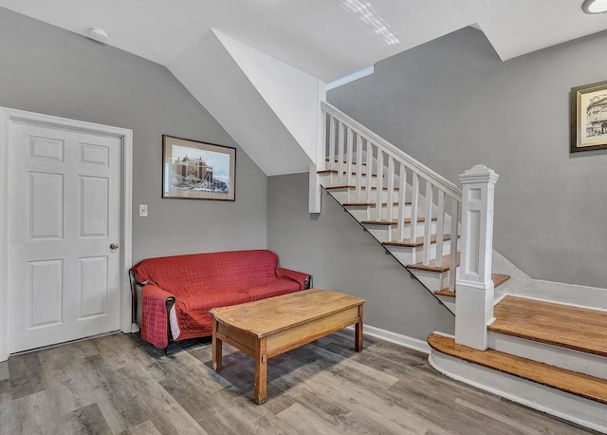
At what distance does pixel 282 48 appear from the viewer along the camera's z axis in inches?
111

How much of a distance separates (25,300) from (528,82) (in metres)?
4.85

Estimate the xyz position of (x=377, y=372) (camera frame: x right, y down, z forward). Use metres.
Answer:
(0.55, 1.16, 2.26)

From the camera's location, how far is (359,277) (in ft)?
10.2

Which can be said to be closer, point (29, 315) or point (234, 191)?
point (29, 315)

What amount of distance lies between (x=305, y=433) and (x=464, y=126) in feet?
10.5

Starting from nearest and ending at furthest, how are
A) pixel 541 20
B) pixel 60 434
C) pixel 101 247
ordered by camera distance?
1. pixel 60 434
2. pixel 541 20
3. pixel 101 247

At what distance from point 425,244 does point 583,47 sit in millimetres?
2144

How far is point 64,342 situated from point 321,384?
233 cm

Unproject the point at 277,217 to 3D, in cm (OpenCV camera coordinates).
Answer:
(-35, -1, 404)

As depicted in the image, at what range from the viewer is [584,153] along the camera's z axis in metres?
2.56

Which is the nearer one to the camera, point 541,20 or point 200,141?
point 541,20

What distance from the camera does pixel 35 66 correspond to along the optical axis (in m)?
2.49

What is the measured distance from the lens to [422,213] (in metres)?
3.59

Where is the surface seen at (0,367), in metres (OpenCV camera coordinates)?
(-2.27, 1.12, 2.26)

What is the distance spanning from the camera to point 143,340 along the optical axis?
280 cm

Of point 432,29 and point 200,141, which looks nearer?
point 432,29

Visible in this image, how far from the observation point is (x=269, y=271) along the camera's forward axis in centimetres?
385

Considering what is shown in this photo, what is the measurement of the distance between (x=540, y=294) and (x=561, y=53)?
2.17 metres

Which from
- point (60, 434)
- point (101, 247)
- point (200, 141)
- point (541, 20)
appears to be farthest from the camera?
point (200, 141)

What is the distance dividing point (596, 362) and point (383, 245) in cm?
156

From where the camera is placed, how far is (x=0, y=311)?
7.71 ft

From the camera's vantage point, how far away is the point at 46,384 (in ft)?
6.75
